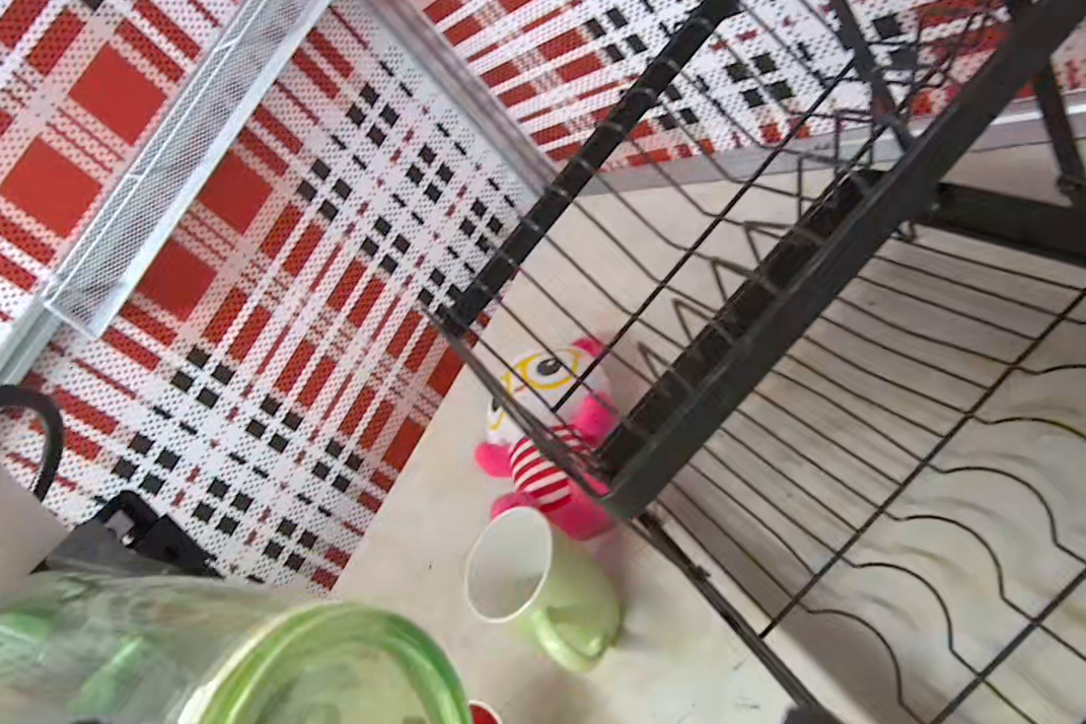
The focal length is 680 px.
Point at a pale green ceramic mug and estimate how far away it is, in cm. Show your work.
Location: (548, 589)
Endpoints: (476, 544), (618, 628)
Apparent size = √((618 - 476)² + (628 - 544)²) = 165 px
Actual size ≈ 11.9 cm
Distance = focal length × actual size / apparent size = 680 × 11.9 / 165 = 49.0 cm
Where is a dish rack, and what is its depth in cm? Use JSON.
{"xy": [1007, 445], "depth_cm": 38.3}
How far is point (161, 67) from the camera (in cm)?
73.4
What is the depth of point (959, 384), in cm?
41.8
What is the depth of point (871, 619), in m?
0.393
